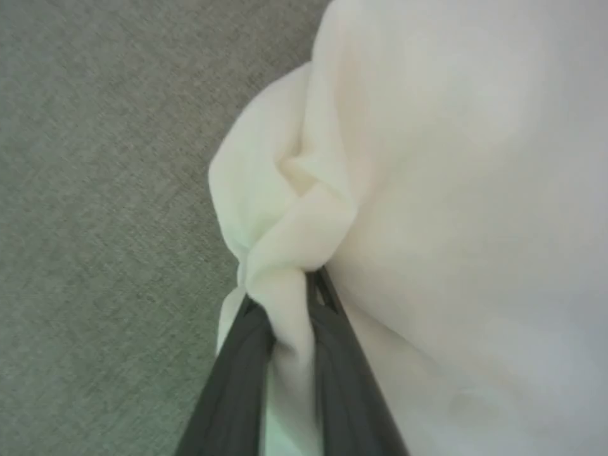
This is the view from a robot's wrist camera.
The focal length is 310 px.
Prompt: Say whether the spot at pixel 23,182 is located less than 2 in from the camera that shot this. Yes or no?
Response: no

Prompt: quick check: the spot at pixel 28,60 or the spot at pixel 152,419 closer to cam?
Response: the spot at pixel 152,419

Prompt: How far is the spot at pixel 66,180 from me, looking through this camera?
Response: roughly 4.8 in

